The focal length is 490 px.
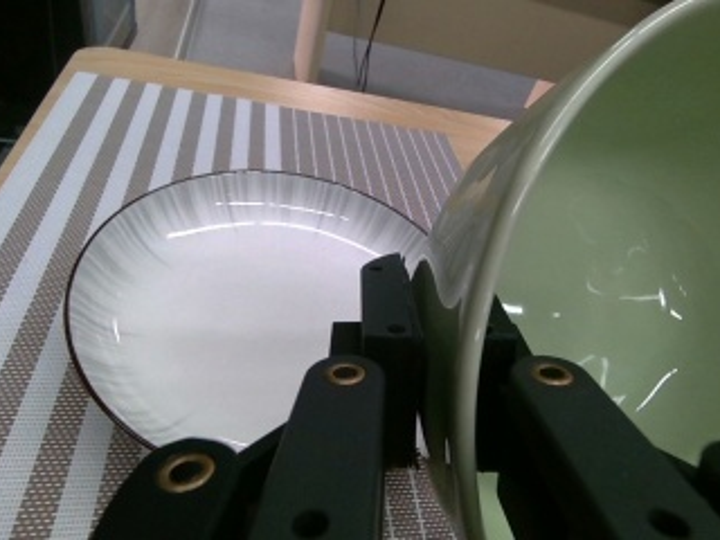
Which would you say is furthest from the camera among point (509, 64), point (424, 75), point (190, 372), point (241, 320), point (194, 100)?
point (424, 75)

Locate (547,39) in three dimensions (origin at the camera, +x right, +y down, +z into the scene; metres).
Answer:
(0.624, -0.766, 1.593)

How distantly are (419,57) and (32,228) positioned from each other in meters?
2.489

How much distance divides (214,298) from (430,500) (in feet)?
0.441

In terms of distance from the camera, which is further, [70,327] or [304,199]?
[304,199]

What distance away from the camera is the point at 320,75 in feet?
5.581

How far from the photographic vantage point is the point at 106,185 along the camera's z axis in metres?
0.287

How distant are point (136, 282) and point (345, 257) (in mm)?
109

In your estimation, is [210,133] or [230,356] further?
[210,133]

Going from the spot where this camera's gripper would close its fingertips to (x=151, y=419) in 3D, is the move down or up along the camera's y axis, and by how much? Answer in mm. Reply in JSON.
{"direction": "down", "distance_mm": 46}

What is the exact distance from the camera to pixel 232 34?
214.5 centimetres

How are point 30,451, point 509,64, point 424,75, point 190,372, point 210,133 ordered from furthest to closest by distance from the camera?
point 424,75 → point 509,64 → point 210,133 → point 190,372 → point 30,451

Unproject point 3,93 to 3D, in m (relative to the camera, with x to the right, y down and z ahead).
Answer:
(-0.933, -0.463, 1.301)

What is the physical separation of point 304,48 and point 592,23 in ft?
3.213

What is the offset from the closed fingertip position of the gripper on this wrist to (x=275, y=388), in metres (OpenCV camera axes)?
(-0.050, 0.044, 0.101)

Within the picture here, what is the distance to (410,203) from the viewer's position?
0.351 metres

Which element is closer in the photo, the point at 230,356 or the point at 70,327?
the point at 70,327

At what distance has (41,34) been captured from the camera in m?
1.192

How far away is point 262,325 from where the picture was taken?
0.236 m

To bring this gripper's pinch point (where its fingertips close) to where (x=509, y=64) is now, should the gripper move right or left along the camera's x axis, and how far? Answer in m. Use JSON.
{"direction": "right", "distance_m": 0.494}

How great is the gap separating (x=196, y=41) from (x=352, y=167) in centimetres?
196.3

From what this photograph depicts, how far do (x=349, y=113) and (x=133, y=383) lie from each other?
12.17 inches

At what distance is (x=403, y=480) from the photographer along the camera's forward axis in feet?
0.666

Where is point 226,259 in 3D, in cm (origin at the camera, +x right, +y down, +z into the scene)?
(-7.0, -0.5, 25.7)

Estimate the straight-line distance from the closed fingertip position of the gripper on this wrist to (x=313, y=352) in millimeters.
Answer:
128

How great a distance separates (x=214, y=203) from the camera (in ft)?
0.882

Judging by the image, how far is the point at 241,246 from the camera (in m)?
0.266
